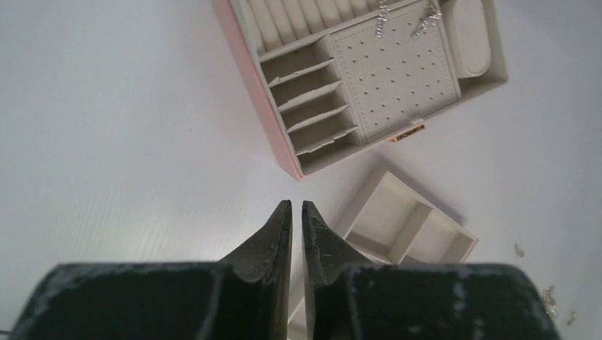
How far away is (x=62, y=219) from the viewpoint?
0.954 feet

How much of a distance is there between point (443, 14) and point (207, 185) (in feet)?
0.905

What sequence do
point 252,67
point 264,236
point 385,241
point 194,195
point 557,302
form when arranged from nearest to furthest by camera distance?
point 264,236 → point 252,67 → point 194,195 → point 385,241 → point 557,302

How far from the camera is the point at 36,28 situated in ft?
0.862

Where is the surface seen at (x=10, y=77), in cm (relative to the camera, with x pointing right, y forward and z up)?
(-24.7, 26.3, 7.9)

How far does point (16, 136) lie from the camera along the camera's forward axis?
271 mm

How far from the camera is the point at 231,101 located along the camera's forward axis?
0.315 meters

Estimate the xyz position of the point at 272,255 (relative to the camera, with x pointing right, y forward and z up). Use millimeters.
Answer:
(-7, 83, -22)

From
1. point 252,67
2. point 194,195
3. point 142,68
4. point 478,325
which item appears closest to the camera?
point 478,325

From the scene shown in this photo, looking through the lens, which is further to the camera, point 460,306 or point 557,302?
point 557,302

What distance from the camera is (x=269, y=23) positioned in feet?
0.805

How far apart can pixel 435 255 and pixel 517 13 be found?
1.061 feet

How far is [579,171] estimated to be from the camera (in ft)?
1.527

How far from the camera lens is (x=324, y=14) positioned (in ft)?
0.839

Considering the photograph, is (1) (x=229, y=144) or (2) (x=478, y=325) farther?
(1) (x=229, y=144)

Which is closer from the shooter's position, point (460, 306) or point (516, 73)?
point (460, 306)

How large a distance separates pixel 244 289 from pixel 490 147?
0.454 meters

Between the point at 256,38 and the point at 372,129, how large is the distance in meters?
0.122

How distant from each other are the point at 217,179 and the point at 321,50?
16.3 centimetres

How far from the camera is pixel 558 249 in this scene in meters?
0.481

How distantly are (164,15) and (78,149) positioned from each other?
14.7 cm

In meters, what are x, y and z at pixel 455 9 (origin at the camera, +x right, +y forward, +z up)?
(0.135, 0.272, 0.141)

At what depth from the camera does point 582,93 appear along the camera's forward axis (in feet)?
1.446
